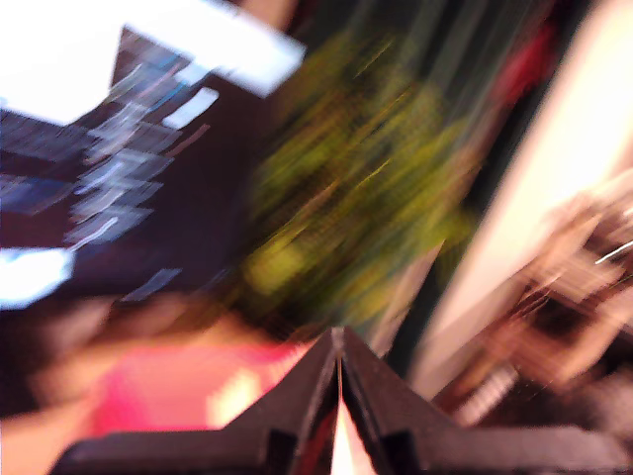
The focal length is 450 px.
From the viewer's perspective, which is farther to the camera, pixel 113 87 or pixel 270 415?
pixel 113 87

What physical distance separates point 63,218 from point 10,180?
0.178 ft

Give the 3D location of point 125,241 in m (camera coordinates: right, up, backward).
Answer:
(-0.205, 0.005, -0.456)

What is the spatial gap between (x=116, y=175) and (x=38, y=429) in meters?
0.234

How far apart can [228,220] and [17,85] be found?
241mm

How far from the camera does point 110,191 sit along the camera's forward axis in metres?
0.420

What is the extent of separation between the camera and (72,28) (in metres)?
0.341

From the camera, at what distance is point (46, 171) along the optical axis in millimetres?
377

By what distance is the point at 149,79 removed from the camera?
0.398m

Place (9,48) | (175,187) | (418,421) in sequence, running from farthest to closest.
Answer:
(175,187) > (9,48) > (418,421)

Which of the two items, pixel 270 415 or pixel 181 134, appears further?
pixel 181 134

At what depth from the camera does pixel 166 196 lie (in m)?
0.460

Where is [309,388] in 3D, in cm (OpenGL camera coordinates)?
(-0.4, -3.0, -9.4)

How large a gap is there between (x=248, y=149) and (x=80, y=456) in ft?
1.536

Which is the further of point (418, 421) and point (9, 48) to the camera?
point (9, 48)

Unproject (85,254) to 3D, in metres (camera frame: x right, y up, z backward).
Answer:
(-0.235, -0.008, -0.437)

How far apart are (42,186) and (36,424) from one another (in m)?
0.208

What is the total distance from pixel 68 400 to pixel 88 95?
0.919 ft

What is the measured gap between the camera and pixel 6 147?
0.350m

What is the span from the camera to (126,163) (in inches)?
16.45

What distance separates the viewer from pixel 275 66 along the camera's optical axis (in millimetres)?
475

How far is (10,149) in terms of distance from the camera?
0.352 metres

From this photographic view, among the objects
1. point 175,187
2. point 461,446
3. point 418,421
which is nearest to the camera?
point 461,446
